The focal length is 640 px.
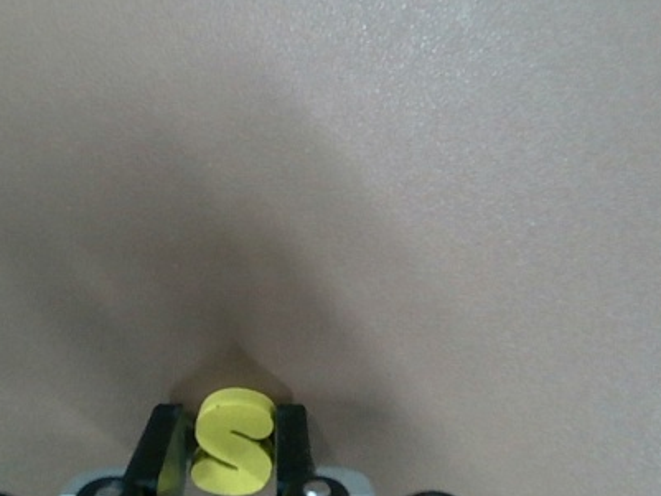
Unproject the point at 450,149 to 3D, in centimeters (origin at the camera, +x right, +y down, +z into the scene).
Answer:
(2.8, -2.3, 15.3)

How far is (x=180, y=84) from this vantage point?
0.143 metres

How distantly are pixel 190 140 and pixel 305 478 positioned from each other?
0.077 meters

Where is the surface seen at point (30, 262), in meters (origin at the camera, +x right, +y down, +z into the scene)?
(-0.072, 0.004, 0.148)

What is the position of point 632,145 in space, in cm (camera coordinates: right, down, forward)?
(7.1, -2.5, 15.7)

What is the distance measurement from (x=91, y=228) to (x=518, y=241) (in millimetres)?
103

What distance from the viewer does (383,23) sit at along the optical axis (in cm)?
14.5

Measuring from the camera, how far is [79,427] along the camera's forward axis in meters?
0.159

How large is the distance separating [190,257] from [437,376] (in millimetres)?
68

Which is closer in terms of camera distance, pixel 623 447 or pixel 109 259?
pixel 109 259

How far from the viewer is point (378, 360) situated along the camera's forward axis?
0.163 meters

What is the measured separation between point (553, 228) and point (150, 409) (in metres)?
0.108

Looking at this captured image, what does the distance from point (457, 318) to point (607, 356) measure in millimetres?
39

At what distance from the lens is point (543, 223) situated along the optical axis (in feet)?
0.522

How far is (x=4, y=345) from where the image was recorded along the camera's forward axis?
0.500ft

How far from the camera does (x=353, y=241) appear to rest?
6.11 inches

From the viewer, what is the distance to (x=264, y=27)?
0.466 ft

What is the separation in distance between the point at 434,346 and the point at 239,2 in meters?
0.095

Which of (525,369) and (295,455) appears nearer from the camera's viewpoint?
(295,455)

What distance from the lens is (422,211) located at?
0.510ft

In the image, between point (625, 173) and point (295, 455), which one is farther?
point (625, 173)
